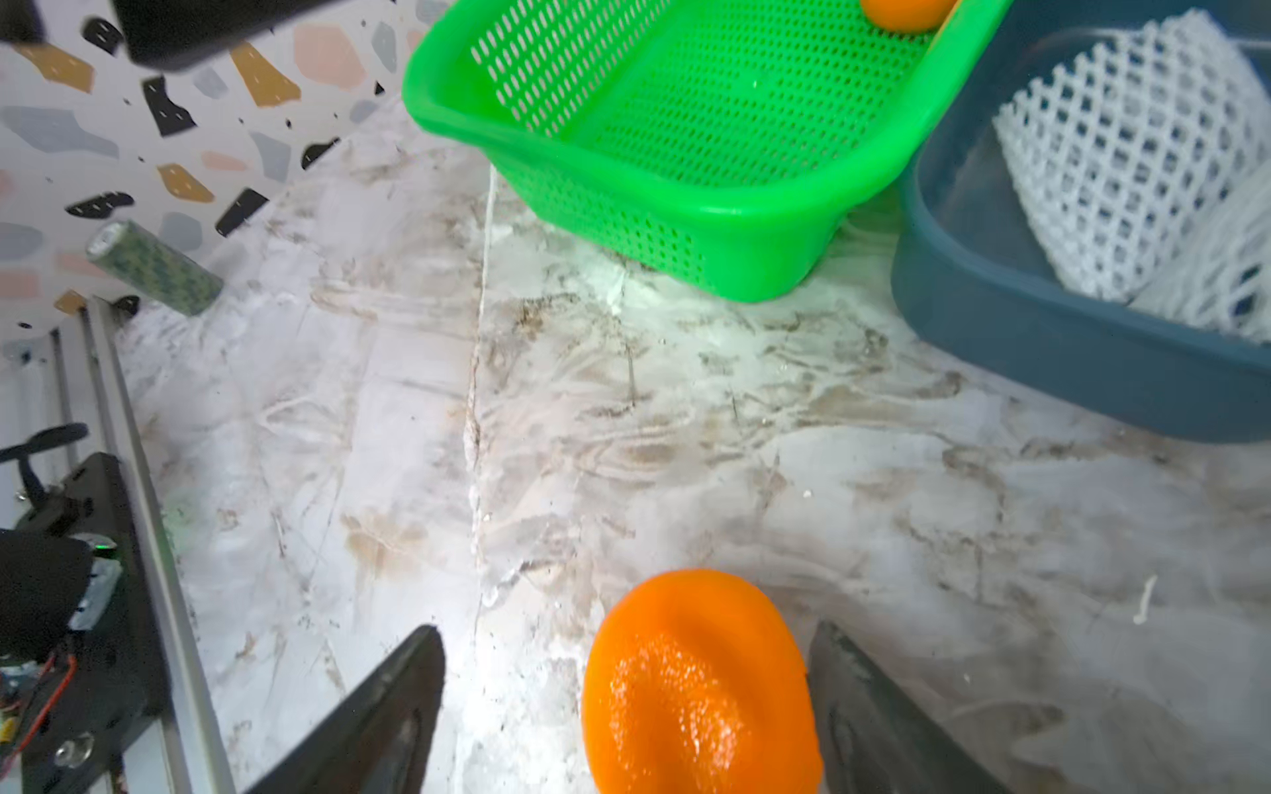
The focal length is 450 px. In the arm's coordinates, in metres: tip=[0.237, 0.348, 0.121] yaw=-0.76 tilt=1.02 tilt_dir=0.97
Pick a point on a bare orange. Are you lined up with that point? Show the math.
Bare orange: at (701, 687)
Where the gripper would land if lowered straight down: (670, 658)
Offset right in the picture ≈ 0.008 m
Offset up in the picture ≈ -0.007 m
Picture right, in the arm's axes = (cos(yaw), sin(yaw)) = (cos(-0.76), sin(-0.76)) = (0.725, -0.689)
Picture up, in the arm's axes = (-sin(yaw), cos(yaw)) = (0.689, 0.725)
Move = offset right × picture right + offset up × picture up = 0.008 × (0.725, -0.689) + (-0.007) × (0.689, 0.725) = (0.001, -0.011) m
Target = tip + move = (0.237, 0.348) + (0.001, -0.011) = (0.238, 0.337) m
Distance to move = √(0.001² + (-0.011)²) = 0.011 m
Lined up (within 0.02 m)? 0.011 < 0.02, so yes
